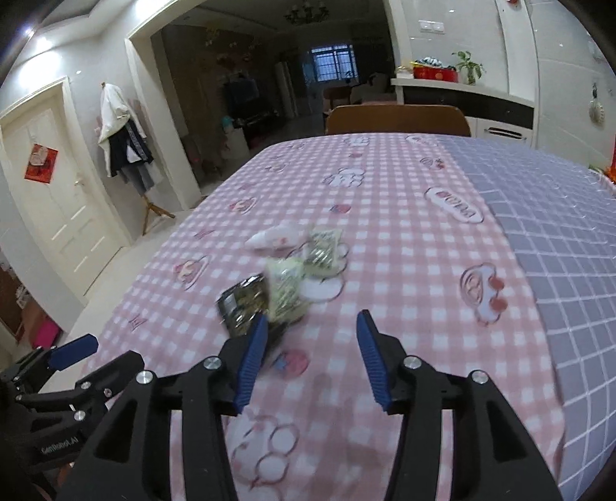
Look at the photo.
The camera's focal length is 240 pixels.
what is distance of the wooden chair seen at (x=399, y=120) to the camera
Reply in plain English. Roughly 57.0cm.
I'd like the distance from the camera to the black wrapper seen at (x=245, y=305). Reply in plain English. Close to 19.2cm.
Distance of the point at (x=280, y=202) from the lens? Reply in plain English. About 34.1cm from the camera.
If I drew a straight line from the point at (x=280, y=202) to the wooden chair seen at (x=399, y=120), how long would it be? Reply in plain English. Looks like 49.5cm.
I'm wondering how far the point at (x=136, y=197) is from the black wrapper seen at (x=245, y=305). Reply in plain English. About 266.8cm.
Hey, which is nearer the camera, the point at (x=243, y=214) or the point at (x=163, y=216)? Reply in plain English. Pretty sure it's the point at (x=243, y=214).
